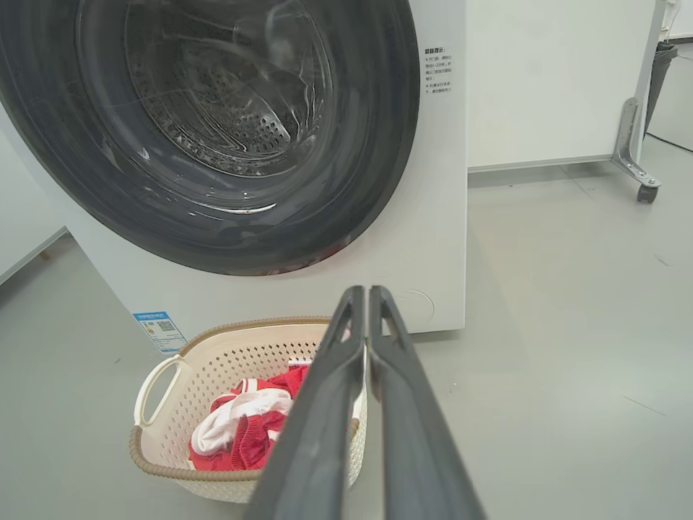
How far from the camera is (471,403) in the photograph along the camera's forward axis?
21.12 inches

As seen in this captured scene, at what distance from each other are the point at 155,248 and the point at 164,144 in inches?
5.79

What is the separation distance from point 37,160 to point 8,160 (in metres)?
0.96

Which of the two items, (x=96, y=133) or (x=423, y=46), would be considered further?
(x=96, y=133)

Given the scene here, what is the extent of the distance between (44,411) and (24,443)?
0.230 feet

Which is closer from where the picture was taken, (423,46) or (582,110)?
(423,46)

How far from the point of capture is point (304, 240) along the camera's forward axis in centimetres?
51.1

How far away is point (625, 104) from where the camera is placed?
95.4cm

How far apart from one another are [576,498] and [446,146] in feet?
1.56

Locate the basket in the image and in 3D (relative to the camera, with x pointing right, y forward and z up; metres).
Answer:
(221, 368), at (-0.206, 0.596, -0.180)

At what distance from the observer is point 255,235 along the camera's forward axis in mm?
523

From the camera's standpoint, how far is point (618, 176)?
1068mm

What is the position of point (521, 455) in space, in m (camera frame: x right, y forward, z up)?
(0.243, 0.451, -0.272)

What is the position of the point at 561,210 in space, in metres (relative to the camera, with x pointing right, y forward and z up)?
(0.611, 0.961, 0.143)

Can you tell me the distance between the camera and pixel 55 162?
0.50 meters

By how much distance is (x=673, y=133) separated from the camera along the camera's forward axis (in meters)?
1.23

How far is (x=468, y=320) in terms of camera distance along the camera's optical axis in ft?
2.26

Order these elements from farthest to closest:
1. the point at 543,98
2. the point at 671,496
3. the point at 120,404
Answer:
the point at 543,98, the point at 120,404, the point at 671,496
